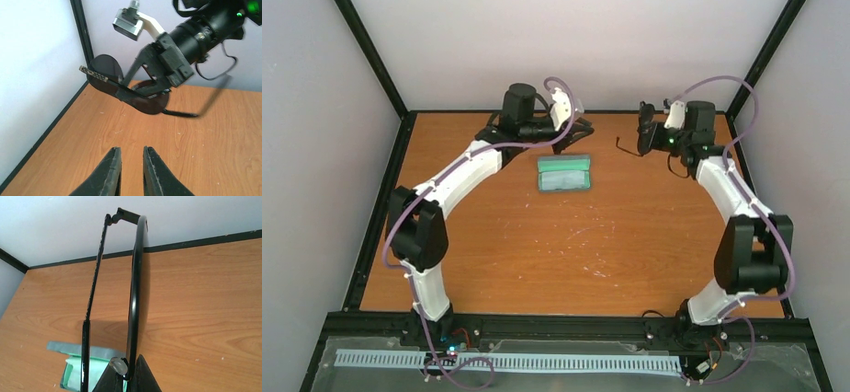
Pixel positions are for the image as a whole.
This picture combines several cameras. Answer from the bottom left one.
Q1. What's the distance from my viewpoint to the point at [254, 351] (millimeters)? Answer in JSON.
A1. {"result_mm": 259}

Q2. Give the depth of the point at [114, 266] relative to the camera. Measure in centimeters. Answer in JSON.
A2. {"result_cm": 49.5}

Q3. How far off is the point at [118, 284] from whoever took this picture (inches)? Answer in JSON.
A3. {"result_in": 17.9}

